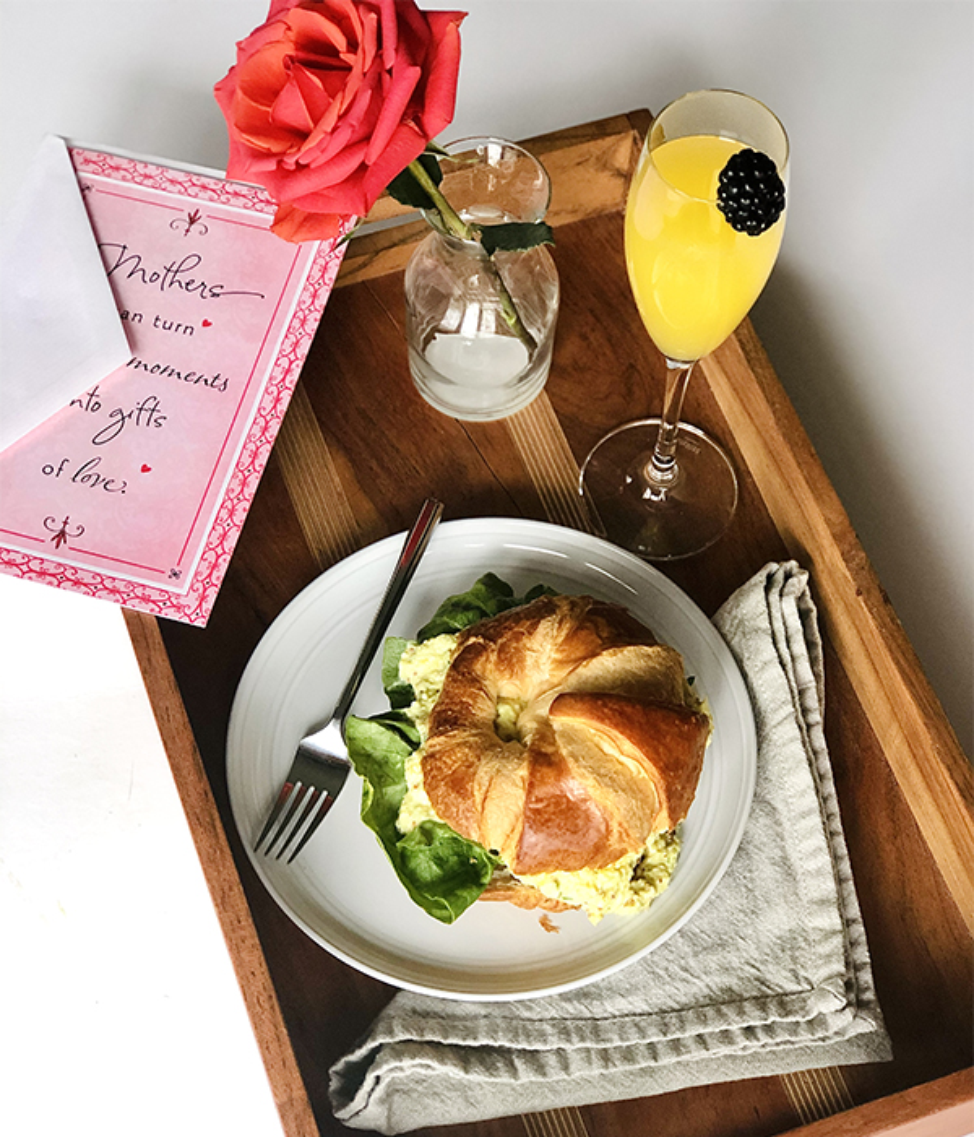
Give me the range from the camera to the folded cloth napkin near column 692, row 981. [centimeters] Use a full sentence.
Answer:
From the lens, the folded cloth napkin near column 692, row 981 is about 63.4 centimeters away.
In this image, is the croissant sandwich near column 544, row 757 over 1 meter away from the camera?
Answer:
no
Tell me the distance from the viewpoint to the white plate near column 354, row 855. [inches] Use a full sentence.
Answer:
From the lens, the white plate near column 354, row 855 is about 25.7 inches away.
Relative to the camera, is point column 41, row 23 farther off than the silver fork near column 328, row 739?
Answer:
yes
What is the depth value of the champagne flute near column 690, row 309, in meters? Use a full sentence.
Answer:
Measured from the camera, the champagne flute near column 690, row 309 is 0.622 meters away.
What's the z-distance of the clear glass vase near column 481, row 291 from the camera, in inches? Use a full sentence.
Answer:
The depth of the clear glass vase near column 481, row 291 is 28.0 inches.
